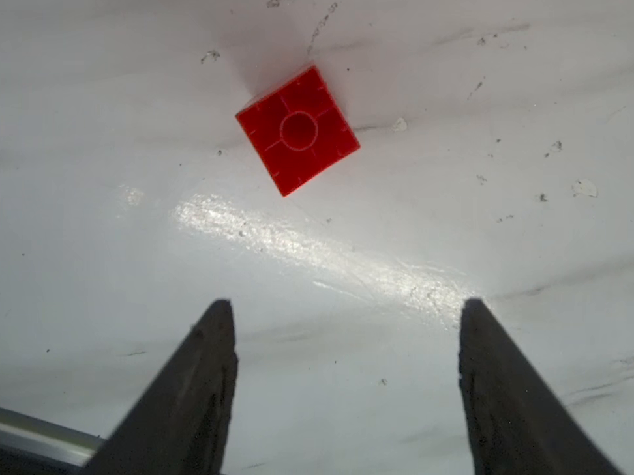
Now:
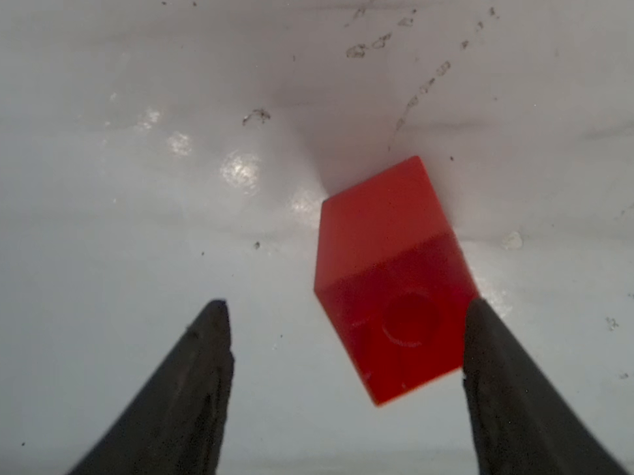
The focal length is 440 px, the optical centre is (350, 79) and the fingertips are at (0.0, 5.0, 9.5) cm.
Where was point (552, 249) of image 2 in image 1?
[428, 128]
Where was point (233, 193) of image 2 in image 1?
[198, 115]
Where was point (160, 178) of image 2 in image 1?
[143, 110]
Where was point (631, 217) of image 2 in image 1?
[477, 96]
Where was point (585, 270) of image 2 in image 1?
[454, 140]
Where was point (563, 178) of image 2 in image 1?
[426, 74]
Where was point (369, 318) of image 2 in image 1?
[275, 141]
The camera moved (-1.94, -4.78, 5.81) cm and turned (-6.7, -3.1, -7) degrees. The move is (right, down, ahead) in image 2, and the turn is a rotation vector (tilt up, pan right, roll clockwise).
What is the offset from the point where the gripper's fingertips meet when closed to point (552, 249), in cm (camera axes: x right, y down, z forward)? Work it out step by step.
Match in image 1: (428, 128)
Lens distortion: small
Corrected for the turn = (428, 128) rotated by (6.7, 3.1, 7) degrees = (449, 87)
Disparity in y = 87 - 249 = -162 px
Pixels from centre = 87 - 79 = 8 px
Depth = (focal length · move down - pixels from centre · move ahead) / disparity = (440 · (-4.78) - 8 · 5.81) / (-162) = (-2103.2 - 46.48) / (-162) = -2149.68 / (-162) = 13.3 cm
Right of the camera ≈ 6.1 cm
Down from the camera ≈ 4.8 cm
Offset = (right, down, depth) - fingertips = (6.1, 4.8, 13.3) - (0.0, 5.0, 9.5) = (6.1, -0.2, 3.8) cm
If I closed now, would that point be between the fingertips? no
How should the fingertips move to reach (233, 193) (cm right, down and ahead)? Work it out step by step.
Match in image 1: (198, 115)
Lens distortion: small
Corrected for the turn = (198, 115) rotated by (6.7, 3.1, 7) degrees = (224, 46)
Disparity in y = 46 - 193 = -147 px
Pixels from centre = 46 - 79 = -33 px
Depth = (focal length · move down - pixels from centre · move ahead) / disparity = (440 · (-4.78) - (-33) · 5.81) / (-147) = (-2103.2 - (-191.73)) / (-147) = -1911.47 / (-147) = 13.0 cm
Right of the camera ≈ -3.5 cm
Down from the camera ≈ 3.2 cm
Offset = (right, down, depth) - fingertips = (-3.5, 3.2, 13.0) - (0.0, 5.0, 9.5) = (-3.5, -1.8, 3.5) cm
If I closed now, would that point be between the fingertips? no
